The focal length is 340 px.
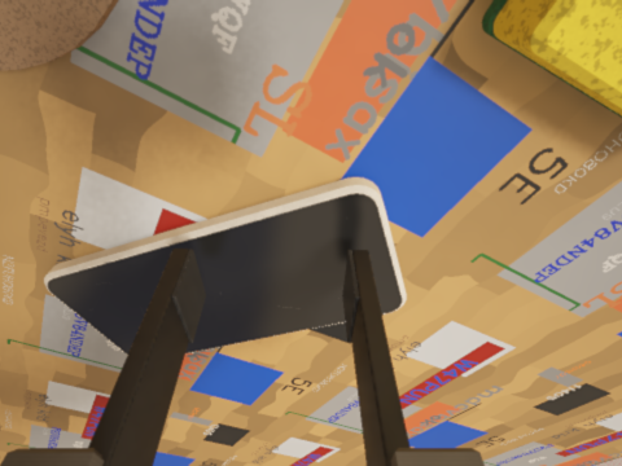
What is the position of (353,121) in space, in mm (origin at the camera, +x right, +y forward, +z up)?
(13, 102, 34)

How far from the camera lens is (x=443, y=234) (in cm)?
12.9

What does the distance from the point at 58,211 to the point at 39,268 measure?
0.04m

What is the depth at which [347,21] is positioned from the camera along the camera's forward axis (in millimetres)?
86

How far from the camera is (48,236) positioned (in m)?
0.13

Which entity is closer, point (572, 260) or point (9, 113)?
point (9, 113)

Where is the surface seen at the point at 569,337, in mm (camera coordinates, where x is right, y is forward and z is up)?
(130, 171, -52)

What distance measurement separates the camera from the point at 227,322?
151 mm

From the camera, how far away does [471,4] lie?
8.3 cm

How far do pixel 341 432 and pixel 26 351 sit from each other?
0.679ft

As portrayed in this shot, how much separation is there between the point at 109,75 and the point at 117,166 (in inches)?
1.15

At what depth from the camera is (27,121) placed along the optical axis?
10.1cm

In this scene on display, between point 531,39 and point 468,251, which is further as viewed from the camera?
point 468,251

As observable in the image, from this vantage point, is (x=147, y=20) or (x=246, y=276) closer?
(x=147, y=20)

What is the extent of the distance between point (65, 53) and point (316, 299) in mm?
114

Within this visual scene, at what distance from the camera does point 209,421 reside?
0.24 meters

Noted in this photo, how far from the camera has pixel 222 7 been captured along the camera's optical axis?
0.08 meters
